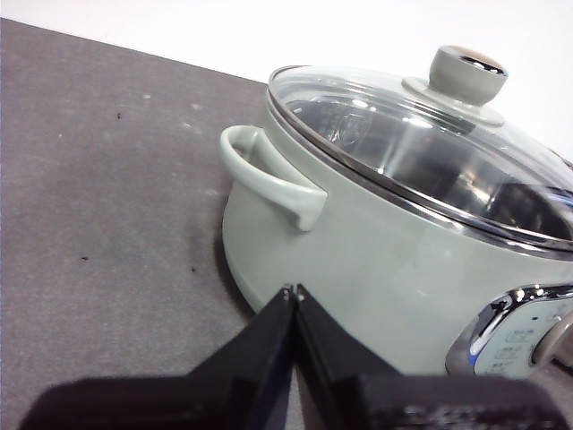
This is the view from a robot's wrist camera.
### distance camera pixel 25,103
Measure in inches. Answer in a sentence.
From the viewpoint of this photo, pixel 25,103 is 16.8 inches away.

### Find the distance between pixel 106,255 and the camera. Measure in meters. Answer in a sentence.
The camera sees pixel 106,255 at a depth of 0.290 meters.

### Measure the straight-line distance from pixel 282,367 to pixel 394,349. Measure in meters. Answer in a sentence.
The real-world distance between pixel 282,367 and pixel 394,349 is approximately 0.130 meters.

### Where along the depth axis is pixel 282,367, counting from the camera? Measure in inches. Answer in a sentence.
The camera sees pixel 282,367 at a depth of 4.0 inches.

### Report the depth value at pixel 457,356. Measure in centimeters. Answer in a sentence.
Relative to the camera, pixel 457,356 sits at a depth of 21.4 centimeters.

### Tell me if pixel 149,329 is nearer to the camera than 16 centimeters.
no

